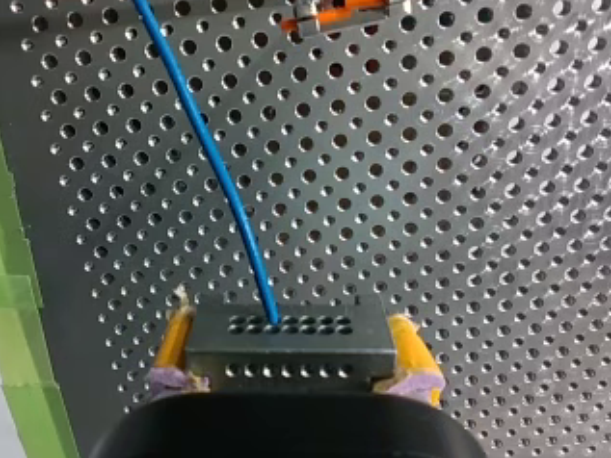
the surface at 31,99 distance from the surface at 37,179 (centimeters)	5.0
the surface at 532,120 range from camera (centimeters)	33.8
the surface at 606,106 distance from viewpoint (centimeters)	33.5
